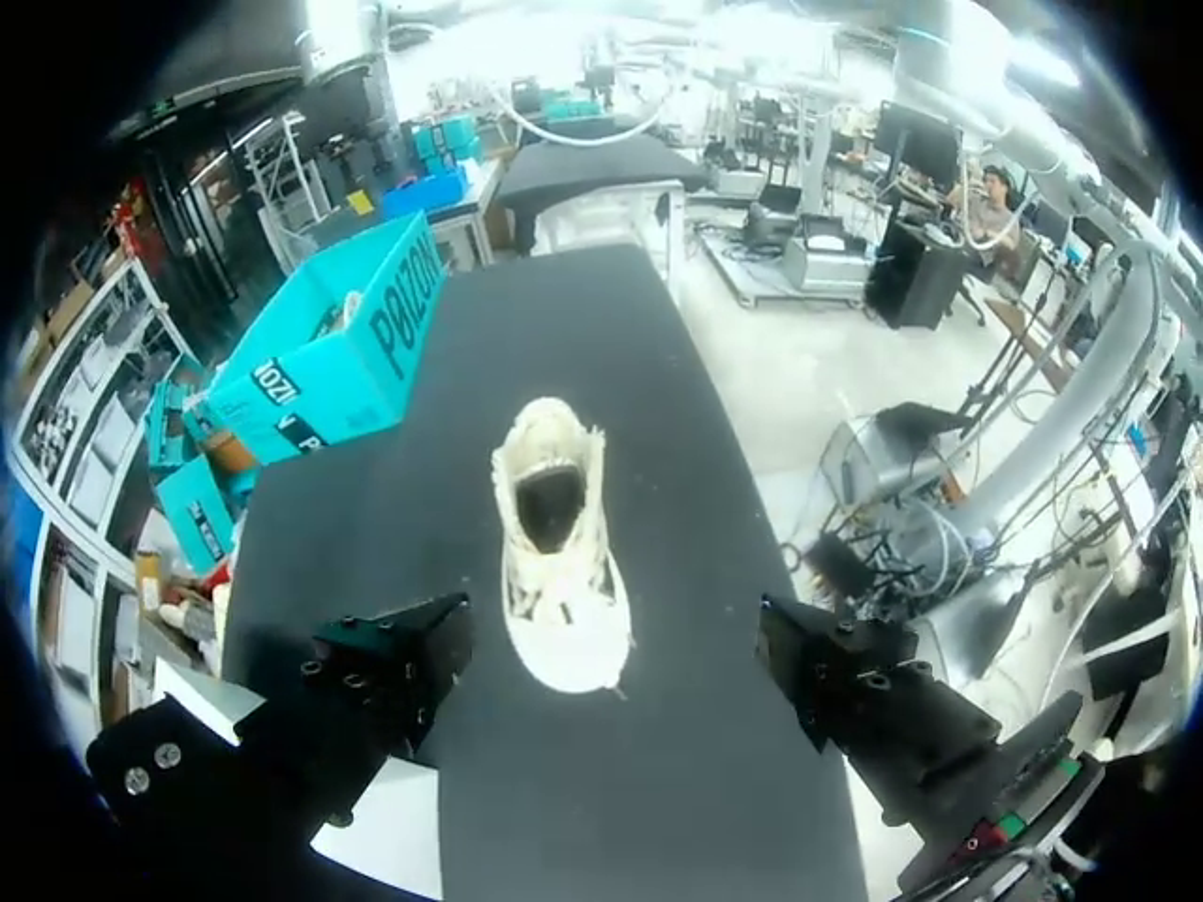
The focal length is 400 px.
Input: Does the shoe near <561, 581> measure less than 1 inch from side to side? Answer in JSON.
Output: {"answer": false}
